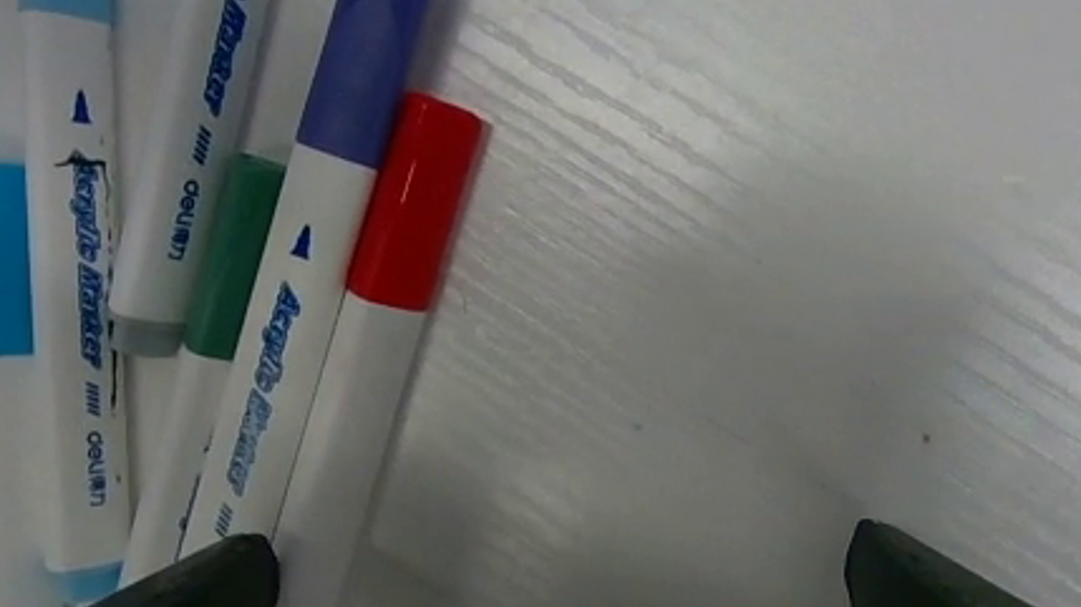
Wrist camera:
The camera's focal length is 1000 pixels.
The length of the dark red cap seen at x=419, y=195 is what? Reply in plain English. The true length of the dark red cap seen at x=419, y=195, not its pixel size, is 1.2in.
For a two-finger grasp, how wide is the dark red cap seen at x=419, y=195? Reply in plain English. Width-wise, the dark red cap seen at x=419, y=195 comes in at 0.5in.
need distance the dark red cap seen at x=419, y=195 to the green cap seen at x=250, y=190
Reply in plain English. From the dark red cap seen at x=419, y=195 to the green cap seen at x=250, y=190 it is 1.0in.
